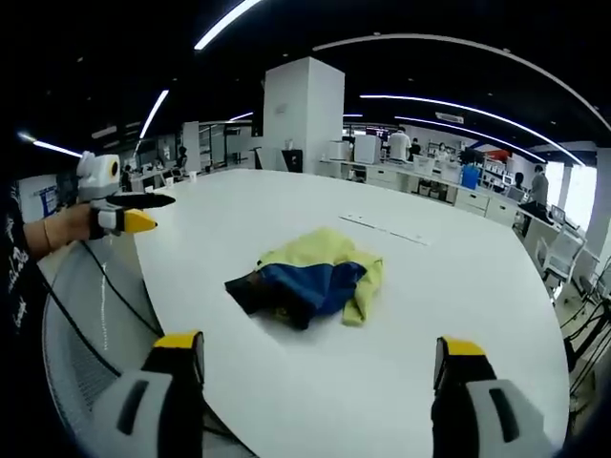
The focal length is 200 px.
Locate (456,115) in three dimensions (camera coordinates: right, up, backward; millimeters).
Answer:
(4234, 3847, -3995)

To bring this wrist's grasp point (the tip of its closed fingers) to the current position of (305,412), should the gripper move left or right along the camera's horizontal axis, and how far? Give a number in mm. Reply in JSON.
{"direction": "left", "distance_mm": 22}

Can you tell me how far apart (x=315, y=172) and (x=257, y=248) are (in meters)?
2.857

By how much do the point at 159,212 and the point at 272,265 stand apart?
32.31 inches

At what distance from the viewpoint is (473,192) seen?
1689 millimetres

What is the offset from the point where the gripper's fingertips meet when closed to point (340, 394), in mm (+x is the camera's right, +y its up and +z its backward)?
(16, -113, -49)

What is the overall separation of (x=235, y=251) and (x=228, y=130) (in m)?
6.808

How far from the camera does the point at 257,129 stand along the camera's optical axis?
320.6 centimetres

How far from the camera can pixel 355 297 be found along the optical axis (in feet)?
0.978

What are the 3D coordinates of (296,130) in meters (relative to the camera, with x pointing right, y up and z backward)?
(-0.301, 1.761, -2.751)

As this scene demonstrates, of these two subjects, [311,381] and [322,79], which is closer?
[311,381]

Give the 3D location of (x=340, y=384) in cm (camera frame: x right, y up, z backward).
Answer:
(2.8, -16.1, -18.9)

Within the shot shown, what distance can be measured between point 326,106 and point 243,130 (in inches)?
162.87

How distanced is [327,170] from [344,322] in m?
3.242

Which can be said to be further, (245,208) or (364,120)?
(364,120)

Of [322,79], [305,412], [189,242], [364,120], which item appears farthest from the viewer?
[364,120]

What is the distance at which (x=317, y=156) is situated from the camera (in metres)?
2.989

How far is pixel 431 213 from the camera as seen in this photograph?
752 millimetres

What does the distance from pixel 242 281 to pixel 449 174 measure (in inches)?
99.53

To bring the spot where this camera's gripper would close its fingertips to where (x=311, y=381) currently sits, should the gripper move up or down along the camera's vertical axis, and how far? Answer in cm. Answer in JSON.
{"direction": "down", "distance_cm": 10.3}

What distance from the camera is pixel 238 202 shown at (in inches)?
31.46

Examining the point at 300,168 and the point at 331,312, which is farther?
the point at 300,168

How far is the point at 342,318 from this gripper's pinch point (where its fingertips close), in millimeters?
166

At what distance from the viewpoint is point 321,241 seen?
0.330m

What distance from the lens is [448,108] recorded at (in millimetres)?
3841

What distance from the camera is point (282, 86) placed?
8.382 feet

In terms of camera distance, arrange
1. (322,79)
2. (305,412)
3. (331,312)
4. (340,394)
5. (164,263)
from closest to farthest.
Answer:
(305,412) < (340,394) < (331,312) < (164,263) < (322,79)
